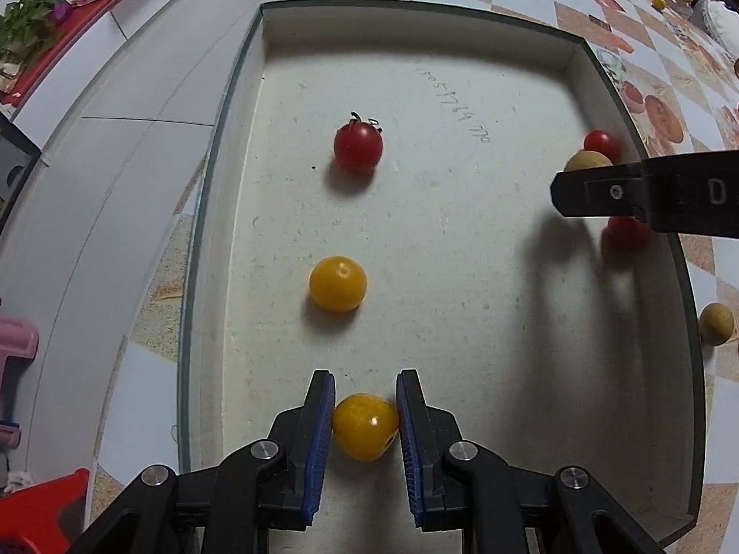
[request] What's the grasp width for the stemmed red tomato at (358,145) in cm?
[reply] The stemmed red tomato at (358,145) has a width of 2.2 centimetres.
[request] Which one is less deep in the scene, the stemmed red tomato at (358,145) or the yellow cherry tomato at (364,426)?
[reply] The stemmed red tomato at (358,145) and the yellow cherry tomato at (364,426) differ in depth, and the closer of them is the yellow cherry tomato.
[request] At what distance from the camera does the shallow white box appear in cm?
[reply] The z-distance from the camera to the shallow white box is 15.4 centimetres.
